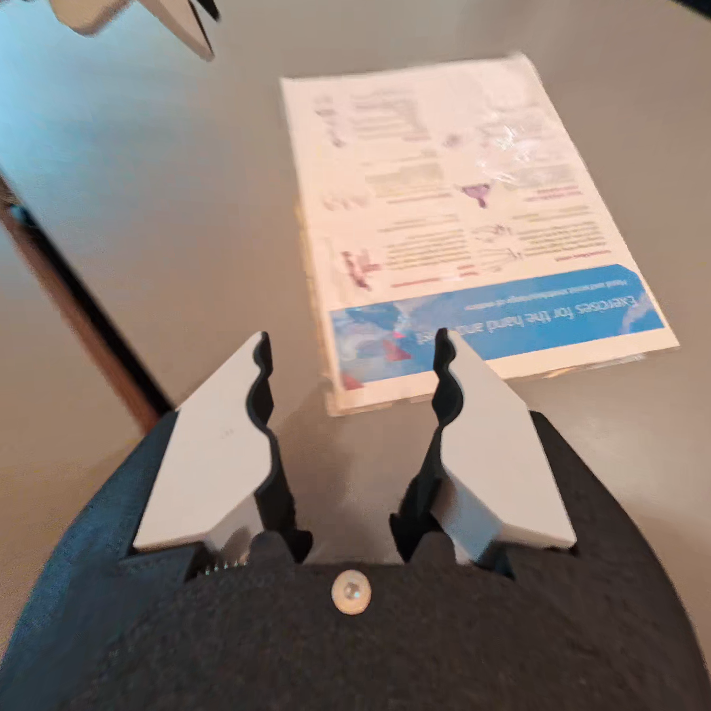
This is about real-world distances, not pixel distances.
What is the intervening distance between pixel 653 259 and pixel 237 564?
303 millimetres

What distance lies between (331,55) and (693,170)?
0.31 metres

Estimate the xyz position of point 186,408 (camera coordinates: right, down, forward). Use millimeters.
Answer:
(-48, 15, 91)

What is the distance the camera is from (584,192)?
24.8 cm

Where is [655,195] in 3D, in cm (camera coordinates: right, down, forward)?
(22.5, -12.0, 24.8)

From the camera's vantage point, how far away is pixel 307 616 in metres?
0.04

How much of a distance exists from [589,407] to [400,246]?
15.6cm

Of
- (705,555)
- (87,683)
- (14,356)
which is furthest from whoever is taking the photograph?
(14,356)

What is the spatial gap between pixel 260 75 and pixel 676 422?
1.306 ft

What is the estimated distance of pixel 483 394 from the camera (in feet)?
0.31

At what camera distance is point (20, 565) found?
0.16 meters

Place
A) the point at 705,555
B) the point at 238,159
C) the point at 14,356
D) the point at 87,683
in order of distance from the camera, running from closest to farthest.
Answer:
1. the point at 87,683
2. the point at 705,555
3. the point at 14,356
4. the point at 238,159

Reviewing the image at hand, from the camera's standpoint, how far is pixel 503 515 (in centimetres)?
6.2

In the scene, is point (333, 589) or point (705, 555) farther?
point (705, 555)

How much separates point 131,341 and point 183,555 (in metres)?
0.18

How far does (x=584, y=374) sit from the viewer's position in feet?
0.65

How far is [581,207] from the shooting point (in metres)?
0.24

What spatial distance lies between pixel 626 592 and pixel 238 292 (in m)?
0.22

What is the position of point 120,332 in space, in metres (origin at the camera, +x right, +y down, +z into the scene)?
(-0.146, -0.014, 0.204)

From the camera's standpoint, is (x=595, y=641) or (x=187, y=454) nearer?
(x=595, y=641)

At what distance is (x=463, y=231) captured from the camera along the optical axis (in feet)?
0.77

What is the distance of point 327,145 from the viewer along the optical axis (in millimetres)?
260

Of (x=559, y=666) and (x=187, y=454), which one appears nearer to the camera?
(x=559, y=666)
